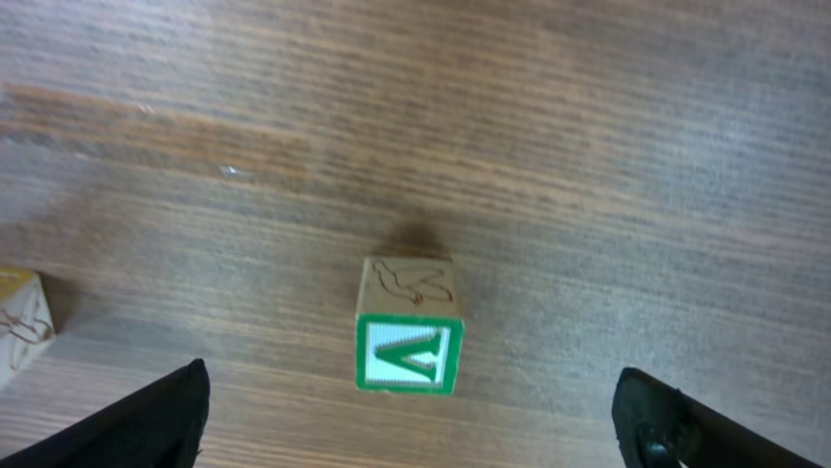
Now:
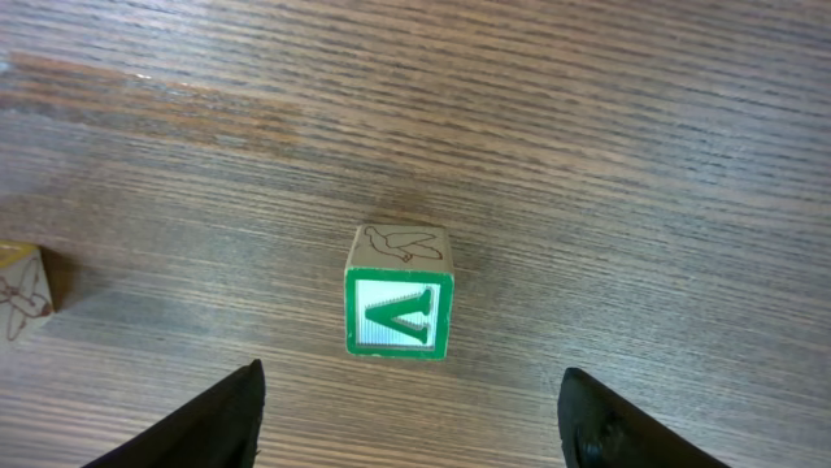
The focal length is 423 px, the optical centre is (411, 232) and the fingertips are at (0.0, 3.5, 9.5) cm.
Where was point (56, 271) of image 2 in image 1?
[57, 295]
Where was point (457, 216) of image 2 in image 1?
[465, 249]
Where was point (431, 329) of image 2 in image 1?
[440, 368]
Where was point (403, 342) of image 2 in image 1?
[411, 379]
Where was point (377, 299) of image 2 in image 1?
[387, 340]
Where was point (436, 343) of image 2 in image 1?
[445, 381]
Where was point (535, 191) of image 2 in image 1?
[544, 227]
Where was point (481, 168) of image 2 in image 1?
[491, 205]
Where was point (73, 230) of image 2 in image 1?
[73, 257]
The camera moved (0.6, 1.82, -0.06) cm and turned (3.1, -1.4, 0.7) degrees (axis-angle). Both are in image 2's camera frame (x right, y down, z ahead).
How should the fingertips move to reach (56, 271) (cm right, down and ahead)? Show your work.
In image 1: (57, 295)
Lens distortion: small
Corrected for the turn = (57, 295) rotated by (-3.1, 1.4, -0.7) degrees = (72, 321)
Parallax in y = 321 - 271 = 50 px
Pixels from centre = 321 - 232 = 89 px
Depth = (focal length * move down - pixels from centre * move ahead) / parallax = (423 * 1.82 - 89 * (-0.06)) / 50 = (769.86 - (-5.34)) / 50 = 775.2 / 50 = 15.5 cm
Right of the camera: about -13.2 cm
Down from the camera: about 1.4 cm
Offset = (right, down, depth) - fingertips = (-13.2, 1.4, 15.5) - (0.0, 3.5, 9.5) = (-13.2, -2.1, 6.0) cm
Between the fingers? no
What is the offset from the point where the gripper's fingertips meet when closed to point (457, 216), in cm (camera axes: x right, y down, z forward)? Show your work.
In image 1: (465, 249)
Lens distortion: small
Corrected for the turn = (465, 249) rotated by (-3.1, 1.4, -0.7) degrees = (476, 271)
Parallax in y = 271 - 216 = 55 px
Pixels from centre = 271 - 232 = 39 px
Depth = (focal length * move down - pixels from centre * move ahead) / parallax = (423 * 1.82 - 39 * (-0.06)) / 55 = (769.86 - (-2.34)) / 55 = 772.2 / 55 = 14.0 cm
Right of the camera = (x - centre x) * depth / focal length = (457 - 411) * 14.0 / 423 = 1.5 cm
Down from the camera = (y - centre y) * depth / focal length = (216 - 232) * 14.0 / 423 = -0.5 cm
Offset = (right, down, depth) - fingertips = (1.5, -0.5, 14.0) - (0.0, 3.5, 9.5) = (1.5, -4.0, 4.5) cm
Between the fingers? no
